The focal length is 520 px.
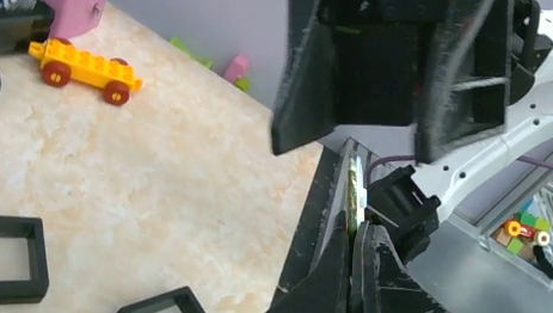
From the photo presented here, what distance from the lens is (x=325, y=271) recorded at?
0.104 m

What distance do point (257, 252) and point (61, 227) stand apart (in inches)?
7.84

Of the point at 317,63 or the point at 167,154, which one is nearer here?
the point at 317,63

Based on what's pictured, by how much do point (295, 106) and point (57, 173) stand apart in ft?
1.268

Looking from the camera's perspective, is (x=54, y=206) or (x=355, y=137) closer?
(x=54, y=206)

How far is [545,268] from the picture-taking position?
0.902 metres

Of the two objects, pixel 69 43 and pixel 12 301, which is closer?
pixel 12 301

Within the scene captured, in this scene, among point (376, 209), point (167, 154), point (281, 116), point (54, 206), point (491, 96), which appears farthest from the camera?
point (167, 154)

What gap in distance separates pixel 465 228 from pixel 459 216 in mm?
26

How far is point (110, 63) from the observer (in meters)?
0.646

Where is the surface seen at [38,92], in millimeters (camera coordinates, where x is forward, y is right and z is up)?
(597, -249, 68)

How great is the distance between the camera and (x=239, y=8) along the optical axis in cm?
83.7

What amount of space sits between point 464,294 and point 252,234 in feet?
1.130

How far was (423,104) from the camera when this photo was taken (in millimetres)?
179

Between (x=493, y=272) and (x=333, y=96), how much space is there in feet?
2.274

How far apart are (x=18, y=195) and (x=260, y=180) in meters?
0.282

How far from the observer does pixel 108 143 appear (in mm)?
593

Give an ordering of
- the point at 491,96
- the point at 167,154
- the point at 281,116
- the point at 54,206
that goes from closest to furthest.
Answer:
1. the point at 281,116
2. the point at 491,96
3. the point at 54,206
4. the point at 167,154

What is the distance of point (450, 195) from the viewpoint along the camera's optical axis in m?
0.531

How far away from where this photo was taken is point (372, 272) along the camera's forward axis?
103 mm

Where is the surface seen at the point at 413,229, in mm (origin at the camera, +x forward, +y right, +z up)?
(525, 144, -77)

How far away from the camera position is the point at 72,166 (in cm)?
54.4

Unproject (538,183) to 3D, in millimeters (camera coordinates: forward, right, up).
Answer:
(838, 455, -46)
